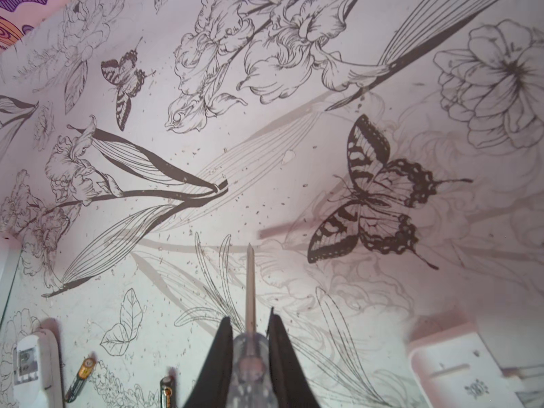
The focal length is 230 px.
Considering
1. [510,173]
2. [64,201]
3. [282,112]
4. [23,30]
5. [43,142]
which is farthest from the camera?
[23,30]

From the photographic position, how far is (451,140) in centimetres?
13.3

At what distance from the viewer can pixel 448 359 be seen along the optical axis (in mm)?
123

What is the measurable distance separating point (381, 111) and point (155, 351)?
0.782ft

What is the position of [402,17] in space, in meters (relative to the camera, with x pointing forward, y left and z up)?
(0.147, -0.079, 0.107)

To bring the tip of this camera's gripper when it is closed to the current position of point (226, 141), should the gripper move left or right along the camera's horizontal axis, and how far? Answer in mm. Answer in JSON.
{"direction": "left", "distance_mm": 27}

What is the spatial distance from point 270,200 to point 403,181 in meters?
0.081

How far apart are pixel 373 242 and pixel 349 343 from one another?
57mm

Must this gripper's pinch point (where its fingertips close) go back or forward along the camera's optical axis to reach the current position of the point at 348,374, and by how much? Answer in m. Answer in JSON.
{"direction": "forward", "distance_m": 0.044}

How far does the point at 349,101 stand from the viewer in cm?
15.3

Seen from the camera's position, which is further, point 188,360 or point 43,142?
point 43,142

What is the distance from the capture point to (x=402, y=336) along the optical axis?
133 millimetres

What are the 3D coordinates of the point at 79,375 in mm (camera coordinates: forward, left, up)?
(205, 184, -153)

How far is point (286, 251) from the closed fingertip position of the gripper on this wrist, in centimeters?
6.8

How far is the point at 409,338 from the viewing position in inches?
5.18

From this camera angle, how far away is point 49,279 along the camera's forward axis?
0.248m

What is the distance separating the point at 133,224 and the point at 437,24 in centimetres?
26.4

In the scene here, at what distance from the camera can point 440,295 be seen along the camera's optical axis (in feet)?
0.424

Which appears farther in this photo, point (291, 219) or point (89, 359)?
point (89, 359)

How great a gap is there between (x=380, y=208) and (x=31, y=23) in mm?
600

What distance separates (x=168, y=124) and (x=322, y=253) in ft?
0.560

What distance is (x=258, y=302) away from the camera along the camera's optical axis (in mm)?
161

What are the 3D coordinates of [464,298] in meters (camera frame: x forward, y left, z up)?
(0.126, -0.095, -0.044)

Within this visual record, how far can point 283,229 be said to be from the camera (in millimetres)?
160

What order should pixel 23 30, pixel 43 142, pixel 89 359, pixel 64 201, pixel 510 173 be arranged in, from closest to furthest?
pixel 510 173
pixel 89 359
pixel 64 201
pixel 43 142
pixel 23 30

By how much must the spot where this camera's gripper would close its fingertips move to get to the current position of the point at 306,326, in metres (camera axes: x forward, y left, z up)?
(0.054, -0.031, -0.024)

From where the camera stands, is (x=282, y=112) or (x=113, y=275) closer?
(x=282, y=112)
